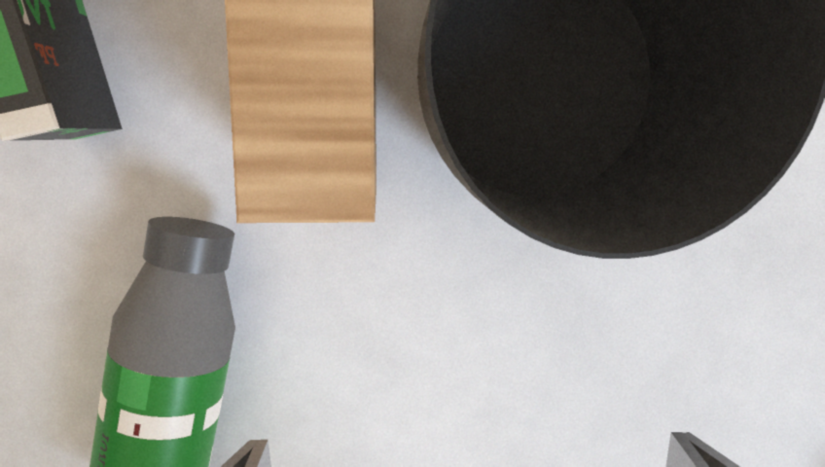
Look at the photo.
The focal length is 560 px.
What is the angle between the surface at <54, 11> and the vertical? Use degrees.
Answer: ~0°
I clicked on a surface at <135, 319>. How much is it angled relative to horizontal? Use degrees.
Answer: ~32°
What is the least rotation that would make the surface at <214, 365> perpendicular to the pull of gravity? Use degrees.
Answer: ~62°
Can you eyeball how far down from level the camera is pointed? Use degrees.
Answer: ~79°
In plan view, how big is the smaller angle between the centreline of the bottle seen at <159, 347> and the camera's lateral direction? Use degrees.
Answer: ~77°
